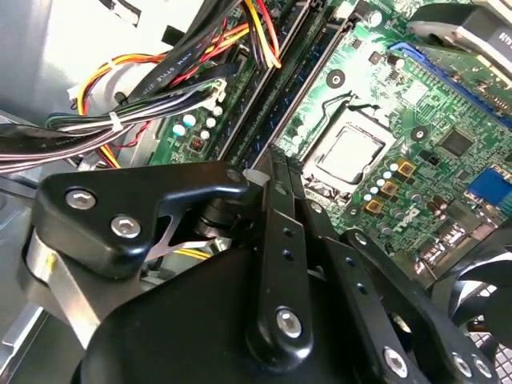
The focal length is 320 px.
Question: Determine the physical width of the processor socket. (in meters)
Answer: 0.055 m

